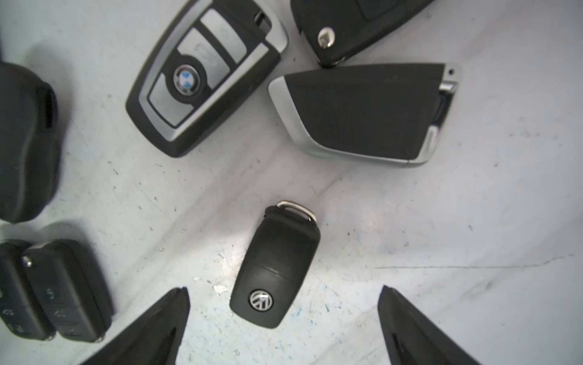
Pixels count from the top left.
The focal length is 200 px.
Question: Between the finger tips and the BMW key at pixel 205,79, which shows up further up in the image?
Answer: The BMW key at pixel 205,79.

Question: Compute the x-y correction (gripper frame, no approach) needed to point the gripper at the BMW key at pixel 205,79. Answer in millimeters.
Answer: Left: 34 mm and up: 86 mm.

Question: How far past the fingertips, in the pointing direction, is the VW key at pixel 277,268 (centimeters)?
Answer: Around 1.2 cm.

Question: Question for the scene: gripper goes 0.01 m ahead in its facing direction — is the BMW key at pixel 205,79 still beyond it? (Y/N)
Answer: Y.

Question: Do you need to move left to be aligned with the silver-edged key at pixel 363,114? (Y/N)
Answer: N.

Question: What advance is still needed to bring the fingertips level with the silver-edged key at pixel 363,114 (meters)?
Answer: Around 0.028 m.

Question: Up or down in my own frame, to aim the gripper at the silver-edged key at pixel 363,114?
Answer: Up.

